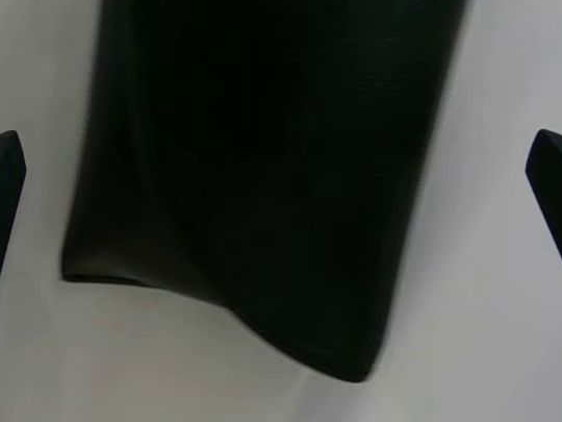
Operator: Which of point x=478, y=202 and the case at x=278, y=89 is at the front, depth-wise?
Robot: The case at x=278, y=89.
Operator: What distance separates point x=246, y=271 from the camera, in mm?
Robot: Around 135 mm.
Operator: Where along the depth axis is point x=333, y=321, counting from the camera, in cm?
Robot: Around 14.0 cm.
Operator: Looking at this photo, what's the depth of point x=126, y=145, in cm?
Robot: Around 12.8 cm.
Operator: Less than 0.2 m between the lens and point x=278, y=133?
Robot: Yes.
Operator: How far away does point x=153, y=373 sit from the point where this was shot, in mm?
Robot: Around 180 mm.
